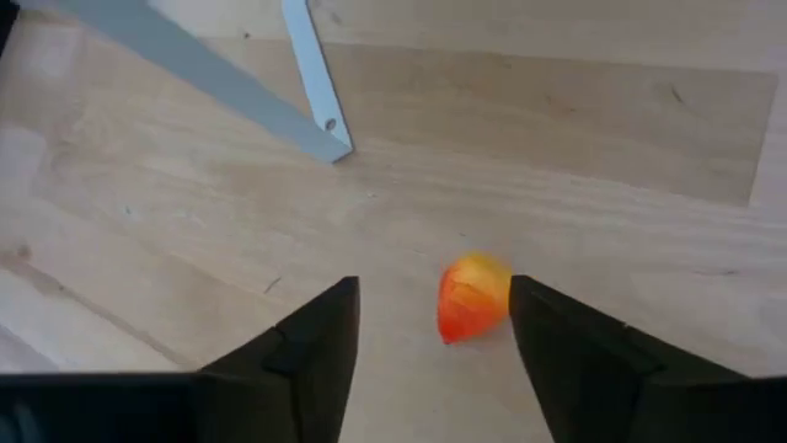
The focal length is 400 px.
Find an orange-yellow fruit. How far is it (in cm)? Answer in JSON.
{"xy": [476, 278], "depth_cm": 14.0}
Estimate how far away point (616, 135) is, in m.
0.152
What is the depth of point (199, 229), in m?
0.233
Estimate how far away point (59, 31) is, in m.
0.344
